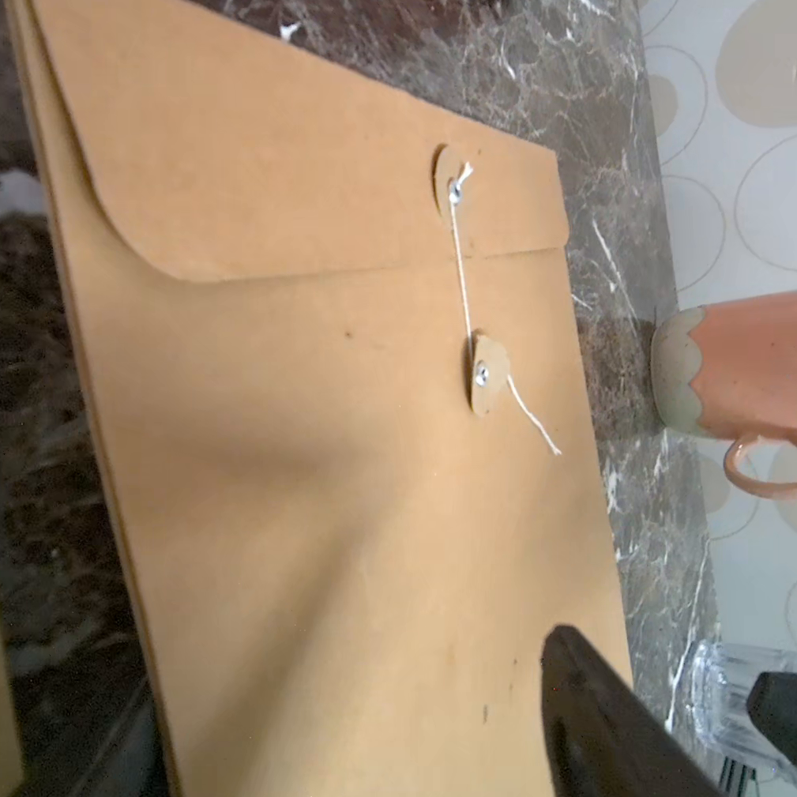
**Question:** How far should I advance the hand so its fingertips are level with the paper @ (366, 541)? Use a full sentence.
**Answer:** The forward distance from the fingertips along the gripper's pointing direction to the paper @ (366, 541) is 2.9cm.

